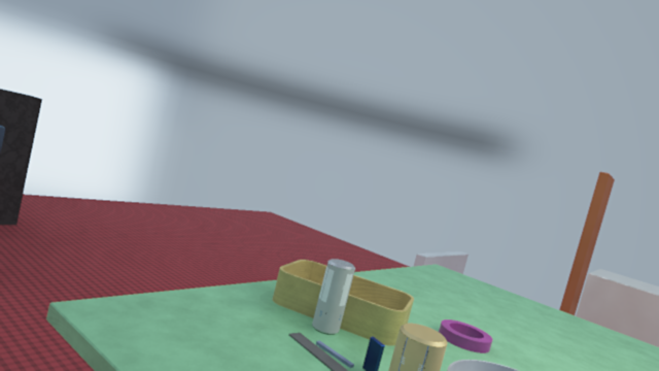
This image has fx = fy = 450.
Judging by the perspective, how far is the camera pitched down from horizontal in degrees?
Around 4°.

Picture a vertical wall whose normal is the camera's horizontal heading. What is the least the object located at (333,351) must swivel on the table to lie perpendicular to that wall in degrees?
Around 46°.

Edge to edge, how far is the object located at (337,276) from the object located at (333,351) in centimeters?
Around 4.4 centimeters.

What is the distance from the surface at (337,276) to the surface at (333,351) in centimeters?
Around 13.3 centimeters.

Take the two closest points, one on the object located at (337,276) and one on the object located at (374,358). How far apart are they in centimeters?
Around 11.3 centimeters.

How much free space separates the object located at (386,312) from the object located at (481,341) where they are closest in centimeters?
Around 7.9 centimeters.

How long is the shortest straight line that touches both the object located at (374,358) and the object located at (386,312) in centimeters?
Around 12.3 centimeters.

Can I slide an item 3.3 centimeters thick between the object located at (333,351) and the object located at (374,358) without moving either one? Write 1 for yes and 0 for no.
0

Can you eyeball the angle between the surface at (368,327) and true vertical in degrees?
Around 0°.

